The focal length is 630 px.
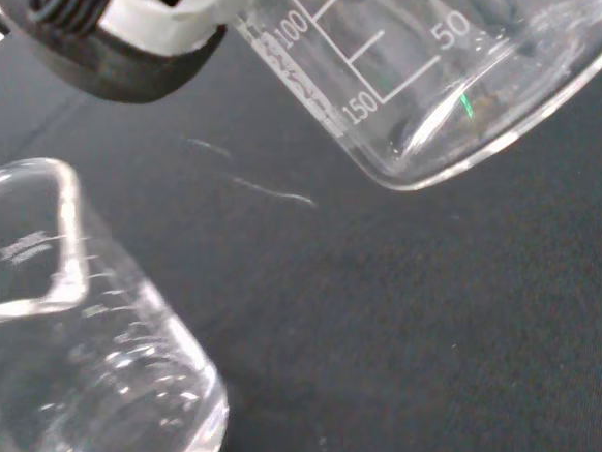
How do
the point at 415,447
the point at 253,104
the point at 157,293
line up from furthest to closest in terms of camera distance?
the point at 253,104 > the point at 157,293 > the point at 415,447

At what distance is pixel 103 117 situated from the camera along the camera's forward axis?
44.3 centimetres

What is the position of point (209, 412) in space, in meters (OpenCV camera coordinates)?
(-0.031, 0.064, 0.218)

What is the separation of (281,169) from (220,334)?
10.2cm

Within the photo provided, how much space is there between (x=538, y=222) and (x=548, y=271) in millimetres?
24

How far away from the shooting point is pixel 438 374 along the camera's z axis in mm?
201

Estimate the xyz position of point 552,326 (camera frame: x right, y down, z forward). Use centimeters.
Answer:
(8.0, 3.2, 20.0)

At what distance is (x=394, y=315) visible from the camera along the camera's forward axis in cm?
22.5

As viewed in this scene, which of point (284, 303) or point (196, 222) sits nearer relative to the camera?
point (284, 303)

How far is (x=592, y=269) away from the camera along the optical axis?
0.210m

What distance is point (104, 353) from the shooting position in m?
0.265

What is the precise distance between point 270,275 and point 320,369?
57 millimetres

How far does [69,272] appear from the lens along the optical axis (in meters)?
0.317

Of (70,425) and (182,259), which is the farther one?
(182,259)

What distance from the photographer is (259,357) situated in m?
0.234

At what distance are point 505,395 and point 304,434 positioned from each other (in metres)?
0.063

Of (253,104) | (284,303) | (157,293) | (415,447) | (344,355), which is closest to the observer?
(415,447)

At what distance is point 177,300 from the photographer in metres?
0.274

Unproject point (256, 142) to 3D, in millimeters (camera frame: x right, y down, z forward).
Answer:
(-25, -46, 347)

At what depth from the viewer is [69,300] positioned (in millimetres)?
300

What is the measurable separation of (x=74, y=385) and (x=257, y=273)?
8.5 centimetres

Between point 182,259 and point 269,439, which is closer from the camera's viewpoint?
point 269,439

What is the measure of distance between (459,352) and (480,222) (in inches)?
2.36
